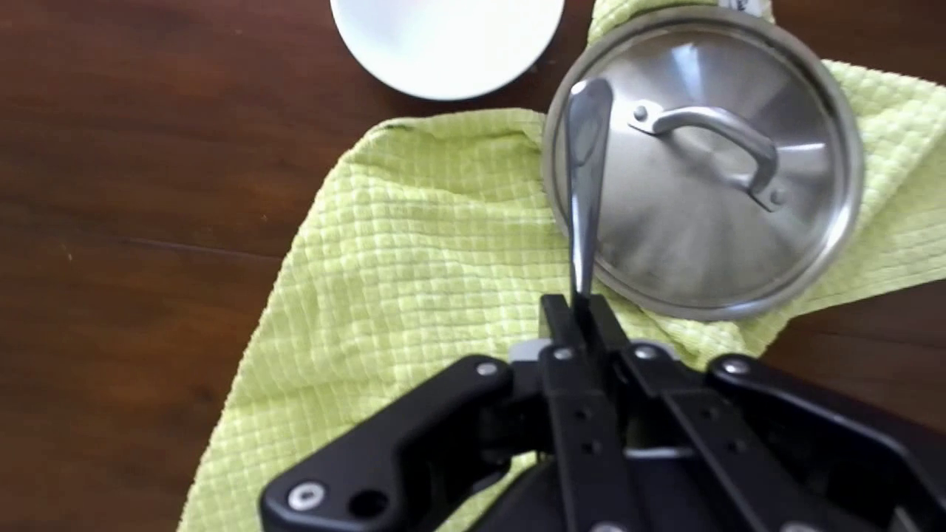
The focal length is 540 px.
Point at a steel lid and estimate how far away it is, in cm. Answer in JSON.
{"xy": [702, 162], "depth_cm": 32.6}
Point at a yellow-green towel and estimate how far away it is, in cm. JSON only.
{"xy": [414, 259], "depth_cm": 31.1}
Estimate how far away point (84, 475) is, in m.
0.335
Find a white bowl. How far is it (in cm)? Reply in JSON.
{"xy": [447, 44], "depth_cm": 33.6}
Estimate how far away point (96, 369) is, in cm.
34.0
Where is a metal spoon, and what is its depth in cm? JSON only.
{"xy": [586, 162], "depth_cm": 15.7}
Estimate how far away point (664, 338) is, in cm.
31.7
